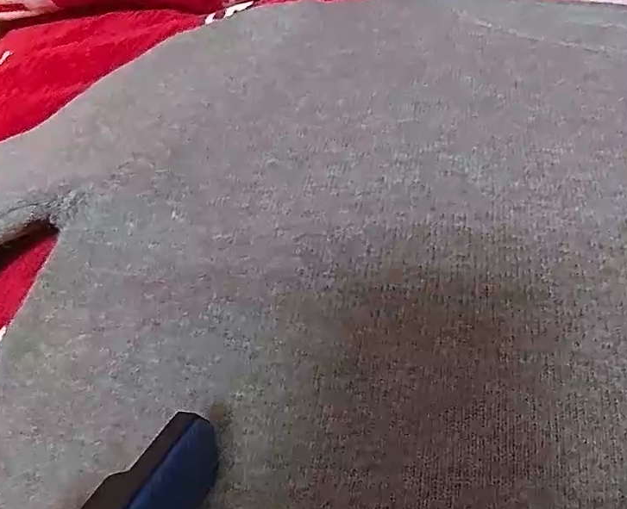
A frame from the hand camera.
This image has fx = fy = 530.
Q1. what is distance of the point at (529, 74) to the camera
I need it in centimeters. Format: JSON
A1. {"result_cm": 18.9}

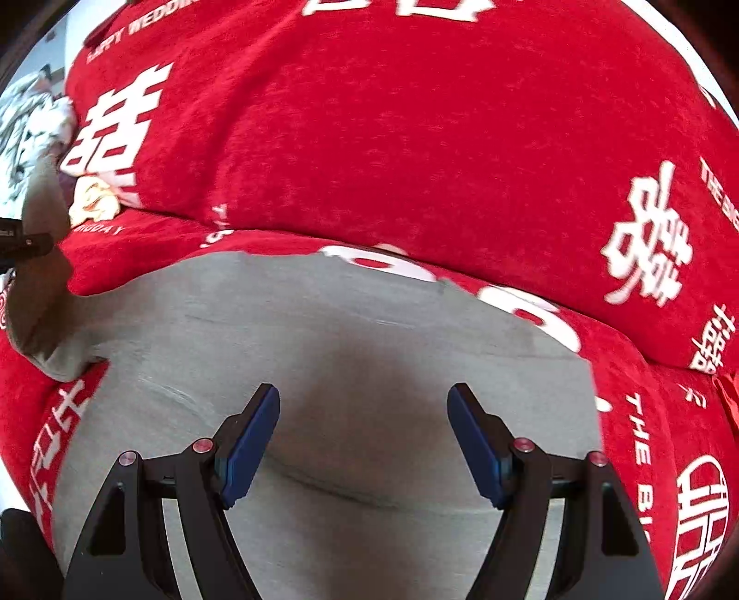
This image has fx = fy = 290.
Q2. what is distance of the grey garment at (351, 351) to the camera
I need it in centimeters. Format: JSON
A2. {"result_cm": 22.0}

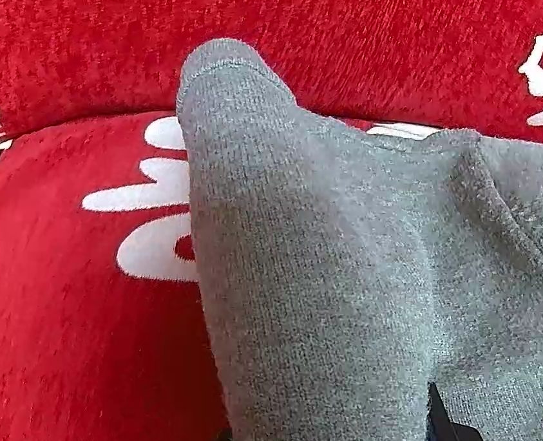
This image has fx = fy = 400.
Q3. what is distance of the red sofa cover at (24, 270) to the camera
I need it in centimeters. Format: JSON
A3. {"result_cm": 23.6}

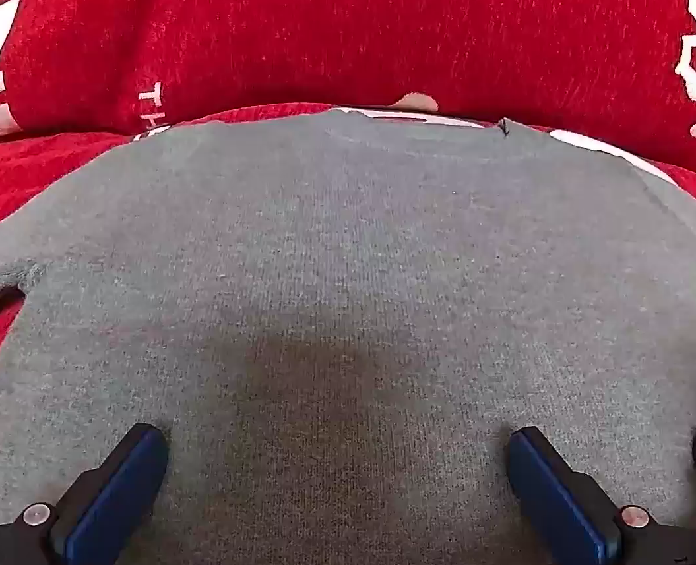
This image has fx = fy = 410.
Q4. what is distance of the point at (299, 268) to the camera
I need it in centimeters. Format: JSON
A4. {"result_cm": 16.3}

